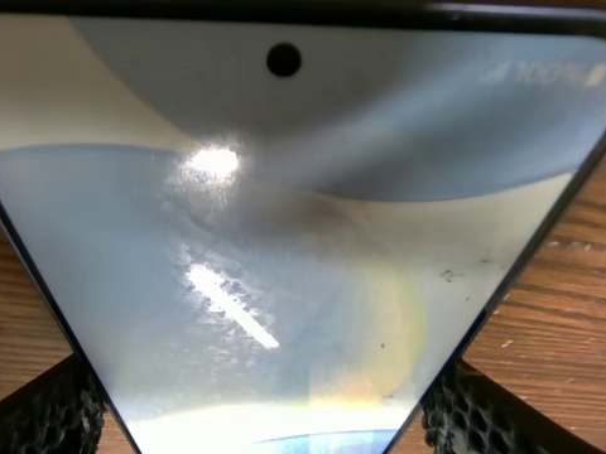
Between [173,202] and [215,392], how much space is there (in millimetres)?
51

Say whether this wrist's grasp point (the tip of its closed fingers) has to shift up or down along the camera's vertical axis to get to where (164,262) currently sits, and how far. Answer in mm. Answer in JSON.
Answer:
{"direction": "up", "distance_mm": 28}

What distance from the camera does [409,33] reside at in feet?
0.16

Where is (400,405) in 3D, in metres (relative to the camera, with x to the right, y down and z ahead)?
(0.022, 0.041, 0.094)

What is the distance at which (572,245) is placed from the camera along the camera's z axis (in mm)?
79

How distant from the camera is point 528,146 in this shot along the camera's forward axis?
0.06m

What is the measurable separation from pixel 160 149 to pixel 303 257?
2.8 cm

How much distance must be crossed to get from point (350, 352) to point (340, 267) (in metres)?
0.02

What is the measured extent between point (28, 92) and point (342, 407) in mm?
85

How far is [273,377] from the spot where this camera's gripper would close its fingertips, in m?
0.008

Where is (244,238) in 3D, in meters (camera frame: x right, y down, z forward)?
(-0.009, 0.002, 0.064)

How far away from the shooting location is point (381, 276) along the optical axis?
7.1 cm

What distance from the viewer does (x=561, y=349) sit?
0.355 feet

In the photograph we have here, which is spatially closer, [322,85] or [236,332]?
[322,85]

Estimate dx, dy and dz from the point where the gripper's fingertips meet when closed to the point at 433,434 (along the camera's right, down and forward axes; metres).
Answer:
(0.038, 0.014, 0.001)

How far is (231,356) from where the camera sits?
0.08 metres

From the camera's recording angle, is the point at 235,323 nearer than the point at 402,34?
No

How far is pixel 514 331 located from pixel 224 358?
0.07 meters

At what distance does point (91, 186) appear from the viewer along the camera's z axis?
0.06 m

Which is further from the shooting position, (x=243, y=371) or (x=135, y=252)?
(x=243, y=371)

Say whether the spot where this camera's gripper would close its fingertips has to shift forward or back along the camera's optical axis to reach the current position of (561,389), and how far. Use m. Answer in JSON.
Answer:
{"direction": "forward", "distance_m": 0.031}

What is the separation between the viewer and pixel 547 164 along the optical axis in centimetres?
6.0

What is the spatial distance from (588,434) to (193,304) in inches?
6.41

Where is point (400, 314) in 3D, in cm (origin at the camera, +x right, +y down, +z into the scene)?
(1.8, 1.6, 7.7)

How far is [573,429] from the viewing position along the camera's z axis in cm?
15.3
